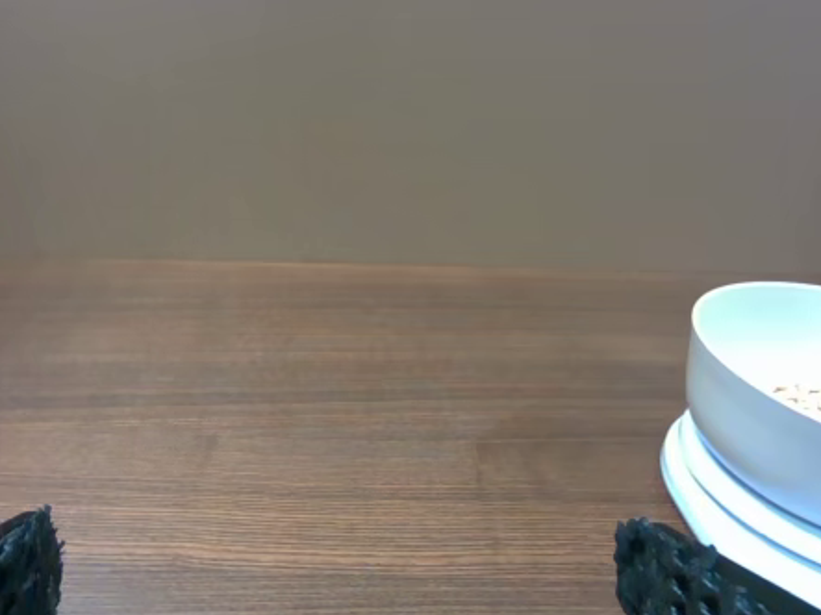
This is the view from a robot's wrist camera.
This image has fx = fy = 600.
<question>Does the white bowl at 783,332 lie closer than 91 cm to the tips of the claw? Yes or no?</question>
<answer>yes</answer>
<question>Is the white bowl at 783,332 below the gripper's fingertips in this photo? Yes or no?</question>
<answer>no</answer>
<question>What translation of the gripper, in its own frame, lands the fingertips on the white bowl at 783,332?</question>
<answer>25.8 cm to the right, 8.4 cm down, 25.2 cm forward</answer>
